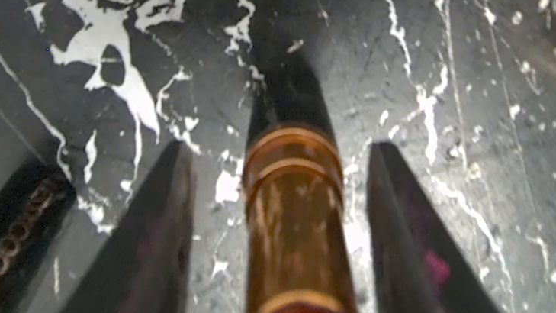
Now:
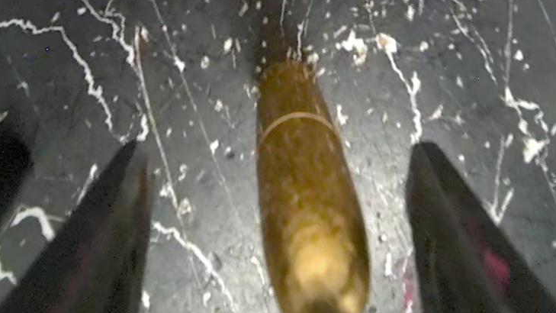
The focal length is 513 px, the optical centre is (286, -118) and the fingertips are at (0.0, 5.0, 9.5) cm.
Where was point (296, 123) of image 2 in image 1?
out of view
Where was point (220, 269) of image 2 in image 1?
[502, 244]
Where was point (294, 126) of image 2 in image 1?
out of view
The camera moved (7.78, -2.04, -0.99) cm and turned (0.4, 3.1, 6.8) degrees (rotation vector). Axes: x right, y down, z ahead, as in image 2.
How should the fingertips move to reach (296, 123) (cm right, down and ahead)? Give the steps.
Same point in image 1: out of view, so can't triangulate
Estimated depth ≈ 10.8 cm
Right of the camera ≈ 0.2 cm
Down from the camera ≈ 4.8 cm
From the fingertips = (right, down, depth) − fingertips = (0.2, 4.8, 10.8) − (0.0, 5.0, 9.5) = (0.2, -0.2, 1.3) cm
Between the fingers? maybe
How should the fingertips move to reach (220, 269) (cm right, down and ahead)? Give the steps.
Same point in image 1: (502, 244)
Lens distortion: small
Corrected for the turn = (502, 244) rotated by (-0.4, -3.1, -6.8) degrees = (511, 215)
Disparity in x = 511 − 220 = 291 px
Pixels from centre = 511 − 286 = 225 px
Depth = (focal length × move right − pixels from centre × move ahead) ÷ disparity = (513 × 7.78 − 225 × (-0.99)) ÷ 291 = (3991.14 − (-222.75)) ÷ 291 = 4213.89 ÷ 291 = 14.5 cm
Right of the camera ≈ -1.9 cm
Down from the camera ≈ 10.3 cm
From the fingertips = (right, down, depth) − fingertips = (-1.9, 10.3, 14.5) − (0.0, 5.0, 9.5) = (-1.9, 5.3, 5.0) cm
Between the fingers? no
